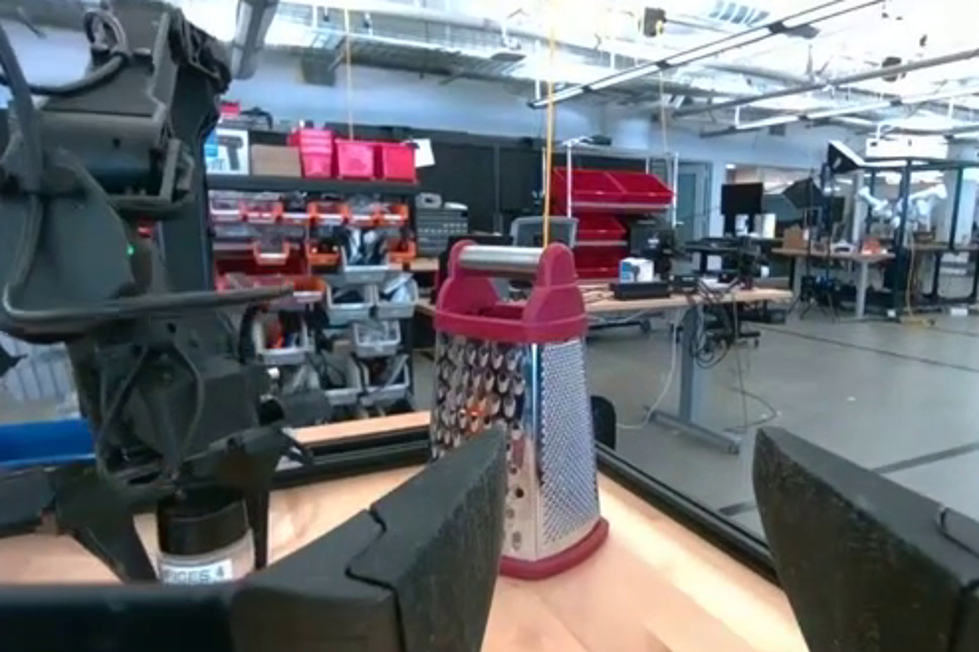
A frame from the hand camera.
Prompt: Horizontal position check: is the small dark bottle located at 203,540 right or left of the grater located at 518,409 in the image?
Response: left

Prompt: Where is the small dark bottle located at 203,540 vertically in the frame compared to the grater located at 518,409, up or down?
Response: down

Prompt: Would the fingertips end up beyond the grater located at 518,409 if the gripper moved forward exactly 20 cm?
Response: no

